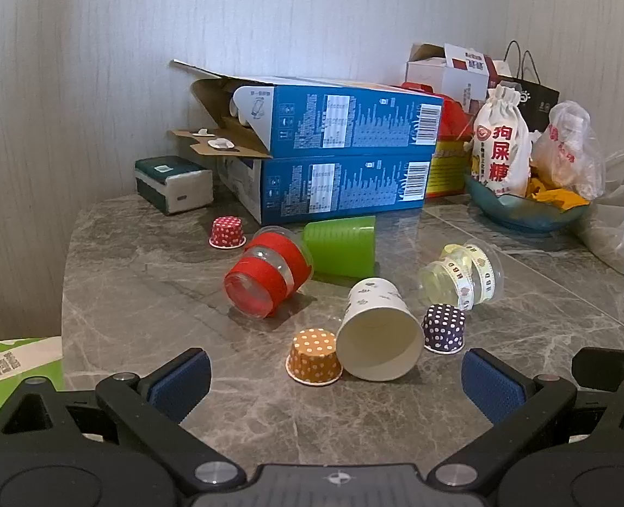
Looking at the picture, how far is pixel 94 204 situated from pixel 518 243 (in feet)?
2.355

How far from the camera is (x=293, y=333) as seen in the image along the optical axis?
1.238 ft

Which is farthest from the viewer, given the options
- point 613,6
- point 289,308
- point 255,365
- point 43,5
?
point 613,6

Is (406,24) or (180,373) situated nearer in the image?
(180,373)

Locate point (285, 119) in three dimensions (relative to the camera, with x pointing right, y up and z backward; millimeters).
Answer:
(-36, 175, -516)

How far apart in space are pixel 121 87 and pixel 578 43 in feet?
3.564

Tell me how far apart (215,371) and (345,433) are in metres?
0.120

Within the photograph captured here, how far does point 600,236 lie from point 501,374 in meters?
0.625

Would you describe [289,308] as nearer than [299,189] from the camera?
Yes

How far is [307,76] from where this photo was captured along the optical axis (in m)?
0.783

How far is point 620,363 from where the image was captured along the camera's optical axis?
12.6cm

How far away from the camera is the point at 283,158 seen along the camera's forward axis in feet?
1.786

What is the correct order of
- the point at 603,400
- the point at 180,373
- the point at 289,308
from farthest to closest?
the point at 289,308 → the point at 180,373 → the point at 603,400

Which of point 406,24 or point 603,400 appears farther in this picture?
point 406,24

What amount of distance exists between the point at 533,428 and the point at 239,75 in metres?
0.770

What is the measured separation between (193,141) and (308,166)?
184 millimetres

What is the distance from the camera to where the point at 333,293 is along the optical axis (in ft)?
1.448

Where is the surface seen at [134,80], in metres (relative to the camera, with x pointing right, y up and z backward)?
(-0.316, 0.304, -0.622)

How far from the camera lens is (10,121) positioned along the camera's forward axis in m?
0.530

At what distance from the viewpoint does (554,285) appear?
481 millimetres

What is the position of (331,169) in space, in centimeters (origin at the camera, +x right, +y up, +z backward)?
(2.8, 12.3, -59.1)

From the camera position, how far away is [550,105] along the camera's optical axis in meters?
0.911

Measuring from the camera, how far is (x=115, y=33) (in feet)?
1.859
